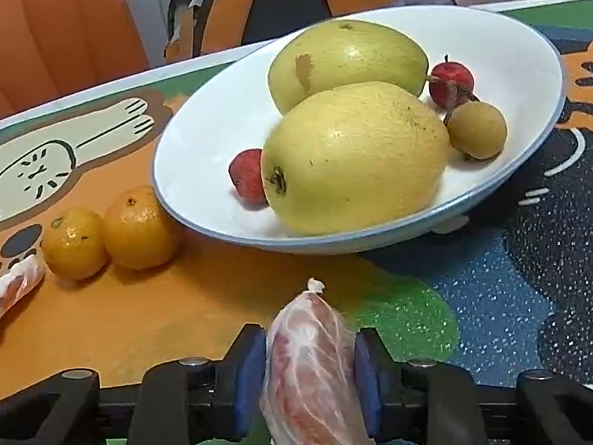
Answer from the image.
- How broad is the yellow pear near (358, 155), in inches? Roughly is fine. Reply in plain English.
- The width across the yellow pear near (358, 155) works out to 3in.
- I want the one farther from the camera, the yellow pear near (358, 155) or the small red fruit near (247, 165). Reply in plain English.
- For the yellow pear near (358, 155) versus the small red fruit near (247, 165), the deeper object is the small red fruit.
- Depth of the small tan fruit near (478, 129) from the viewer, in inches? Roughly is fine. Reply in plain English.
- In this image, the depth of the small tan fruit near (478, 129) is roughly 9in.
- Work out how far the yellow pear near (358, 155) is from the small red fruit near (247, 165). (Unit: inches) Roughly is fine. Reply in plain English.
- The estimated distance from the small red fruit near (247, 165) to the yellow pear near (358, 155) is 3in.
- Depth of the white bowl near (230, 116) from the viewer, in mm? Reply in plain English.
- From where the picture was taken, the white bowl near (230, 116) is about 305mm away.
